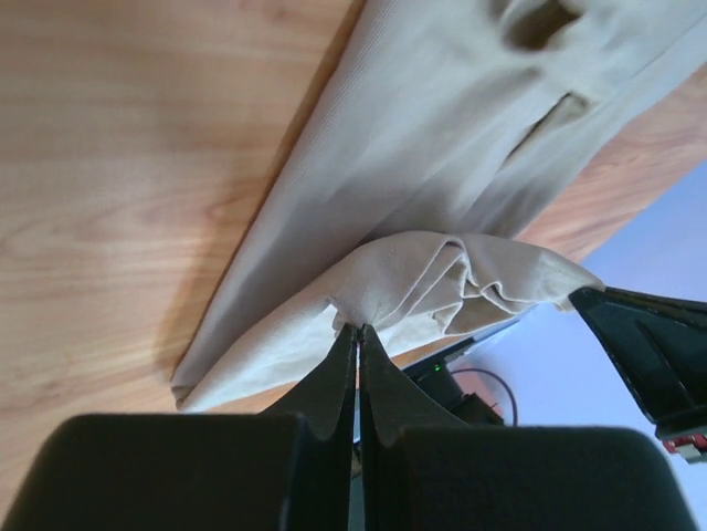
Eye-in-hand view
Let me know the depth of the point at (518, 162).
21.7 cm
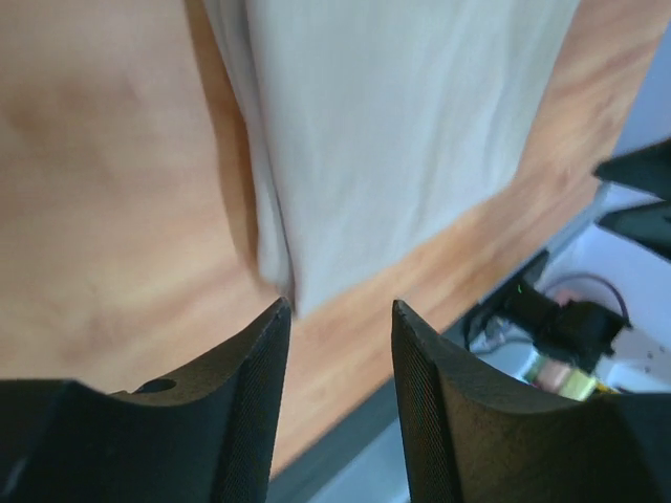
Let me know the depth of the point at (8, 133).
13.6 cm
